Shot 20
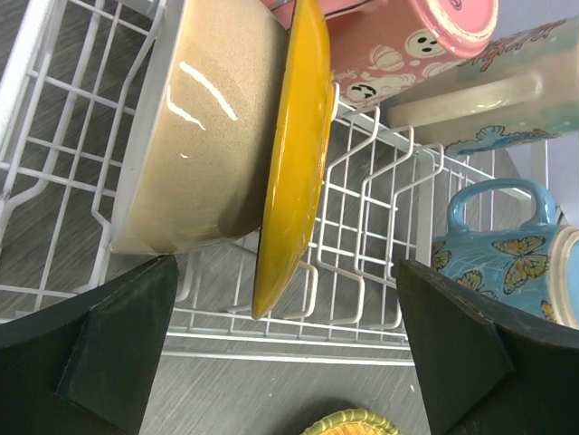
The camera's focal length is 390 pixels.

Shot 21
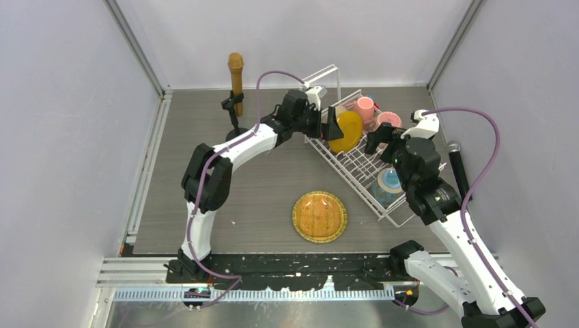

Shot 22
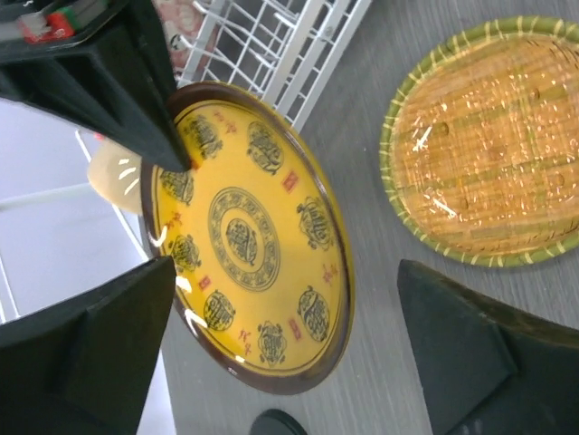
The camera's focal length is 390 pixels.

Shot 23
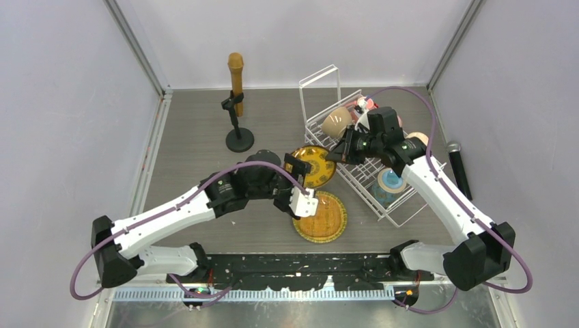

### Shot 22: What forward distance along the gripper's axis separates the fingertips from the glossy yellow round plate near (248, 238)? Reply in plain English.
Projected onto the approach axis, the distance from the fingertips to the glossy yellow round plate near (248, 238) comes to 3.8 cm.

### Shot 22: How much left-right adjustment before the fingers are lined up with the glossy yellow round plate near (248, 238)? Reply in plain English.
The left-right offset of the glossy yellow round plate near (248, 238) with respect to the end effector is 1.9 cm to the left.

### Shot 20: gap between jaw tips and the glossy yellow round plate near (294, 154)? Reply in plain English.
The Euclidean distance from the gripper fingertips to the glossy yellow round plate near (294, 154) is 4.7 cm.

